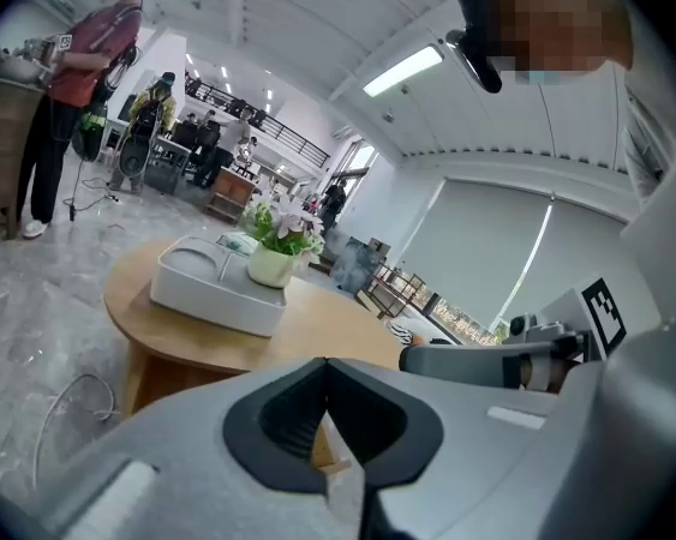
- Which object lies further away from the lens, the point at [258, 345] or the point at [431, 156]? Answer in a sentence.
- Comparing the point at [431, 156] and the point at [258, 345], the more distant object is the point at [431, 156].
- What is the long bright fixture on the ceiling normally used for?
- Lighting the room
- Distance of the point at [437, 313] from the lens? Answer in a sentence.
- The distance from the camera to the point at [437, 313] is 236.8 centimeters.
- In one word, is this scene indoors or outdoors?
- Indoors
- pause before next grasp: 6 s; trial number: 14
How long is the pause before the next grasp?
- The pause before the next grasp is 6 seconds.
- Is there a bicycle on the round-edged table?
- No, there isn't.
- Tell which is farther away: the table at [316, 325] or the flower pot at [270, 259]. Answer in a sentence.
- Between the table at [316, 325] and the flower pot at [270, 259], the more distant from the lens is the table.
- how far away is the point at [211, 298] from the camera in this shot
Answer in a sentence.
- The point at [211, 298] appears at a camera distance of 27.4 centimeters.
